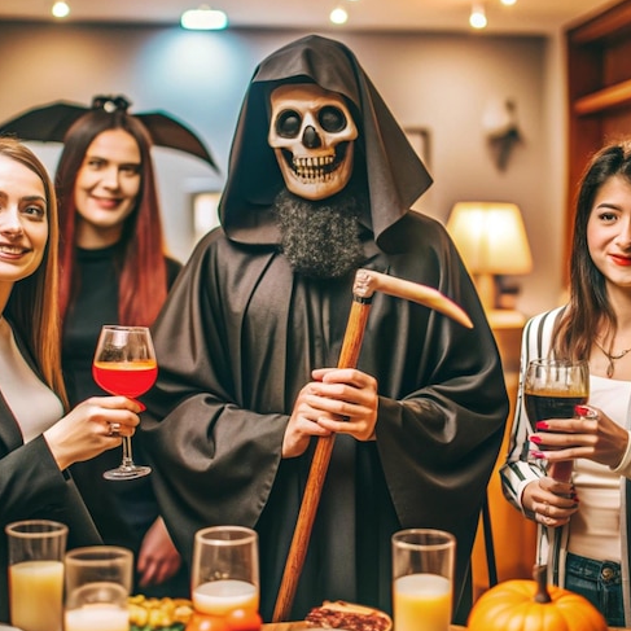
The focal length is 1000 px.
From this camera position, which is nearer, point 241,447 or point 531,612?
point 531,612

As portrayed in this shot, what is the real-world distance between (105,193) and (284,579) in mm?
1368

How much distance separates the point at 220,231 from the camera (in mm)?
2547

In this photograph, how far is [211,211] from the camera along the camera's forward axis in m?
4.56

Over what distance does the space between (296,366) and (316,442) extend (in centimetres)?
21

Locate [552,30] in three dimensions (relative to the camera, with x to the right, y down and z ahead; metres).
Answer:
(1.11, -1.33, 4.64)

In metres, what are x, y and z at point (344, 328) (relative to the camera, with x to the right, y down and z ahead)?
(0.07, 0.03, 2.42)

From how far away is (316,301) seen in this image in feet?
7.98

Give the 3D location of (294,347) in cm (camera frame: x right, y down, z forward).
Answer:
(-5, 8, 240)

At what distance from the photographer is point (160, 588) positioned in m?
2.55

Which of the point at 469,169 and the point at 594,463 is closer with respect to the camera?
the point at 594,463

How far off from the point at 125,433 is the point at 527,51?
347cm

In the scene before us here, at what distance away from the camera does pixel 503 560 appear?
3629 mm

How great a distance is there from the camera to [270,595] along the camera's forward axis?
2.33 meters

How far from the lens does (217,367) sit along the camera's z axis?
95.6 inches

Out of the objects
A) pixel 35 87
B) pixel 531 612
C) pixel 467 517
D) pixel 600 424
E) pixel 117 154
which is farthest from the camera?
pixel 35 87

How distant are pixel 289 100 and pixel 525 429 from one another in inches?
37.9

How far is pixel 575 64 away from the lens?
4.62m

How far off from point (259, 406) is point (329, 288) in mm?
336

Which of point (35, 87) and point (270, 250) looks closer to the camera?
point (270, 250)

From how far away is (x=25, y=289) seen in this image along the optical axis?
7.53 feet

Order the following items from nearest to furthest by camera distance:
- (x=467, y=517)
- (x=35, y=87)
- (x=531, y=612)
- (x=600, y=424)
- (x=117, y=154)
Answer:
(x=531, y=612) → (x=600, y=424) → (x=467, y=517) → (x=117, y=154) → (x=35, y=87)

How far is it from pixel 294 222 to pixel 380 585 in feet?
2.94
